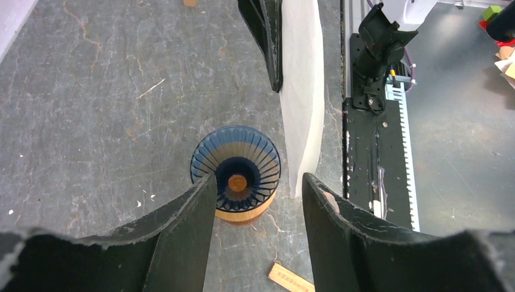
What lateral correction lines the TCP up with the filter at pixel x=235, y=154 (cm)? About 3.0 cm to the left.
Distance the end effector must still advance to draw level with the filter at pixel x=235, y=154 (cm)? About 12.0 cm along the axis.
